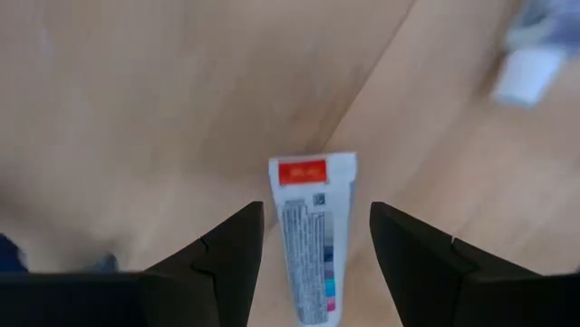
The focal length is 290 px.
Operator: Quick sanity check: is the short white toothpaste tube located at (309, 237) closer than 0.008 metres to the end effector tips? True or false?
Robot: false
